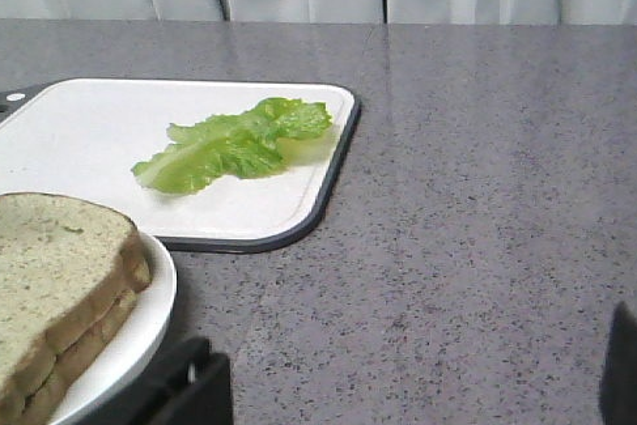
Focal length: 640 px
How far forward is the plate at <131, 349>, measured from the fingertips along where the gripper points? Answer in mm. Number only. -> 194
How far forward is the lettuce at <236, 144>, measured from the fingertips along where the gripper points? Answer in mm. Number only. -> 377
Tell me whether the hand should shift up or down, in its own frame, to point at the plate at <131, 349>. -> down
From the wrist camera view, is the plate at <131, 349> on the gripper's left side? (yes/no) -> Yes.
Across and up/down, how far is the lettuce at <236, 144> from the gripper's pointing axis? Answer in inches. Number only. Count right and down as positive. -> -5.2, 2.4
